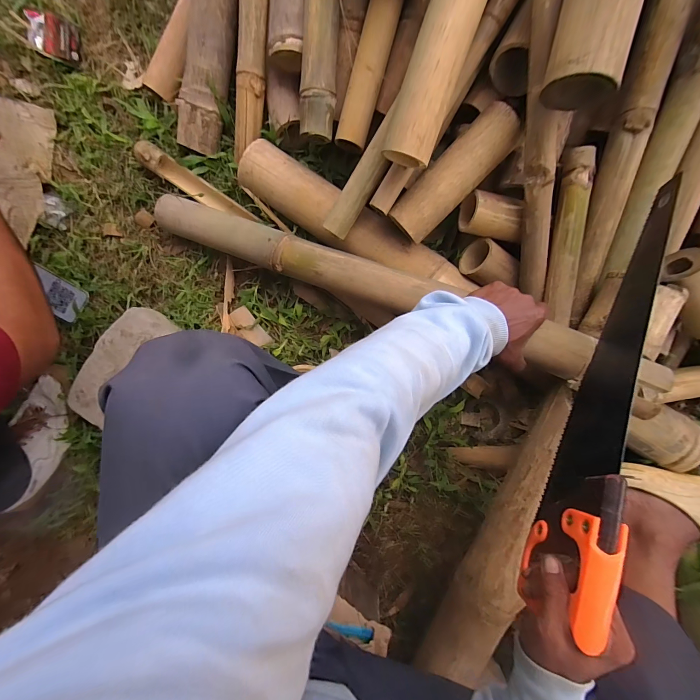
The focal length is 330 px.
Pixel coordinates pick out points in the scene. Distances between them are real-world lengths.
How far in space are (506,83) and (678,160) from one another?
0.238 meters

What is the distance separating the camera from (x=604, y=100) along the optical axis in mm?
463

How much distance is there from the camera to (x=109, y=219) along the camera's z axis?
62.3cm

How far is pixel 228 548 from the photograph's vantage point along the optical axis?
0.126 metres

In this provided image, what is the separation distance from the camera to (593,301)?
462mm

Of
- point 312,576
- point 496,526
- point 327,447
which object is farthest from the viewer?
point 496,526

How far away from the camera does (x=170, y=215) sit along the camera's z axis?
1.838 feet

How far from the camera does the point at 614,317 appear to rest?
1.300 feet

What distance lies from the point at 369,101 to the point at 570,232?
337 millimetres

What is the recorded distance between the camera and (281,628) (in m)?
0.123

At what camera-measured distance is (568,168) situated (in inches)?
17.57

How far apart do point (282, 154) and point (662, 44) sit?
0.492 metres

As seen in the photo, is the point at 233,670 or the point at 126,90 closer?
the point at 233,670

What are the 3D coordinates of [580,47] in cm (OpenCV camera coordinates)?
(22.3, -29.3, 31.7)

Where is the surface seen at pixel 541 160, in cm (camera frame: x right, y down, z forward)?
(23.9, -23.7, 40.9)

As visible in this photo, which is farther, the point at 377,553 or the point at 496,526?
the point at 377,553

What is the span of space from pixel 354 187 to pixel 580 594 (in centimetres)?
51.8

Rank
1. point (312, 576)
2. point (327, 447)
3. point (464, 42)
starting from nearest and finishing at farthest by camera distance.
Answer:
point (312, 576) < point (327, 447) < point (464, 42)

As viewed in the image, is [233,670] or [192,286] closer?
[233,670]

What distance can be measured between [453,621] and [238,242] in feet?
2.257

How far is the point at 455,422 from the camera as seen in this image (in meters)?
0.600

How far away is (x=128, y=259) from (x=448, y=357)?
2.054 feet

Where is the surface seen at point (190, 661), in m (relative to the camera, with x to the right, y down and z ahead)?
(-0.049, 0.096, 0.101)
